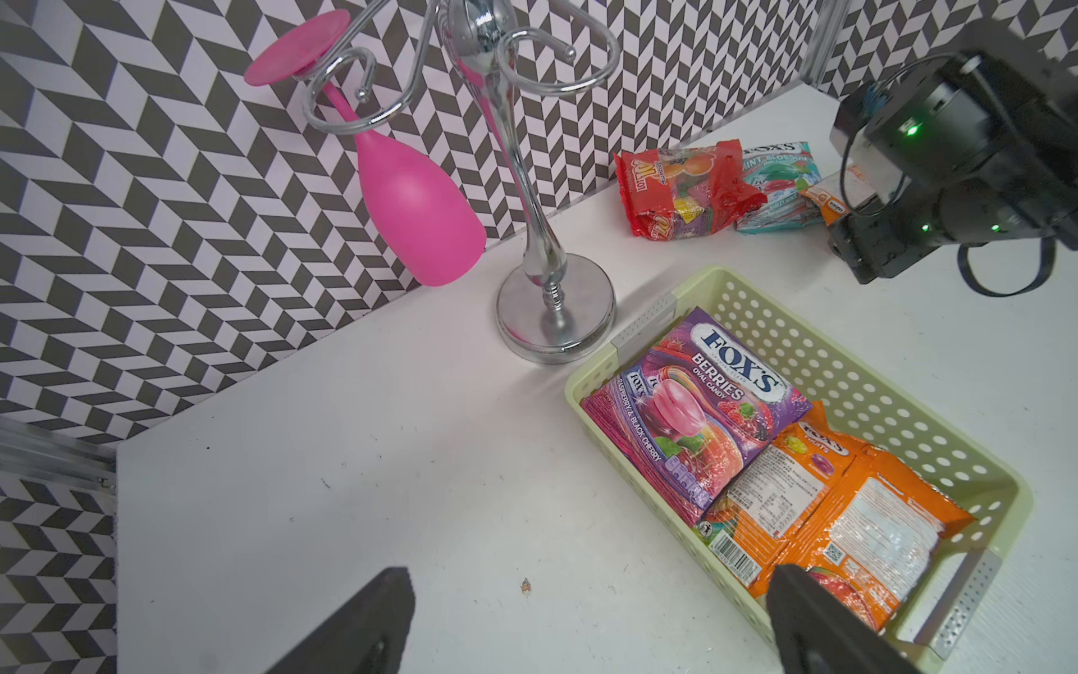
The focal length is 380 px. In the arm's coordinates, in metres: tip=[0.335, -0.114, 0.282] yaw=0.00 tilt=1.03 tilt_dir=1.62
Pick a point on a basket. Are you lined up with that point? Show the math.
Basket: at (846, 374)
Where the gripper would land if lowered straight down: (598, 602)
Offset right in the image ≈ 0.225 m
Offset up in the image ≈ 0.159 m
Image right, in the arm's axes = (cos(yaw), sin(yaw)) = (cos(0.00), sin(0.00)) = (1.000, 0.000)
Image up, in the arm's axes = (-sin(yaw), cos(yaw)) = (0.000, 1.000)
Move = offset right × image right + offset up × image up = 0.225 × (1.000, 0.000) + 0.159 × (0.000, 1.000) = (0.225, 0.159) m
Target = tip + move = (0.335, -0.114) + (0.225, 0.159) = (0.560, 0.045) m
Length of the move = √(0.225² + 0.159²) = 0.276 m
Lined up (within 0.02 m)? 0.276 ≥ 0.02, so no
